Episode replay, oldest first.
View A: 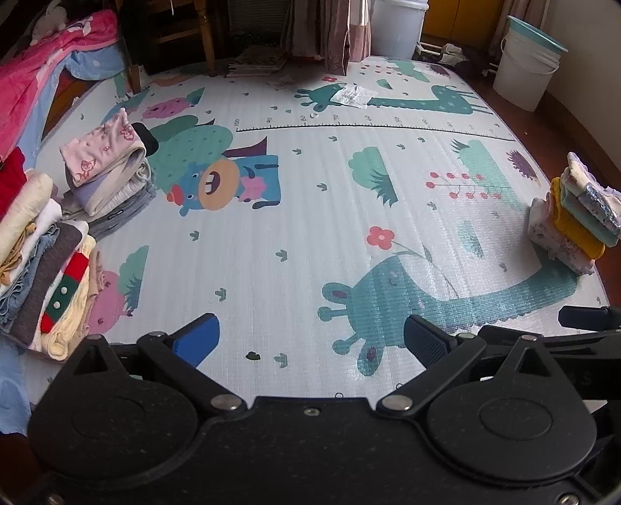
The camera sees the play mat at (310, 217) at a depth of 23.2in.
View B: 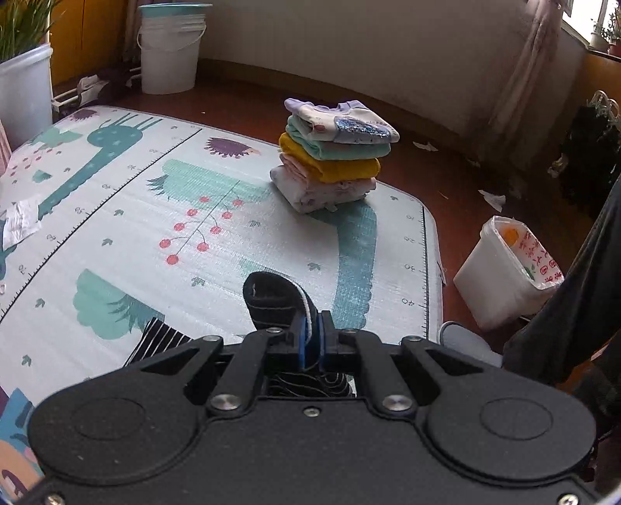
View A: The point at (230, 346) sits 17.5in from the camera.
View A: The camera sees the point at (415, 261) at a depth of 21.1in.
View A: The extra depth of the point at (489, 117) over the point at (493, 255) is 13.9in.
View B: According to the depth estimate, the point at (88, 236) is 18.0in from the camera.
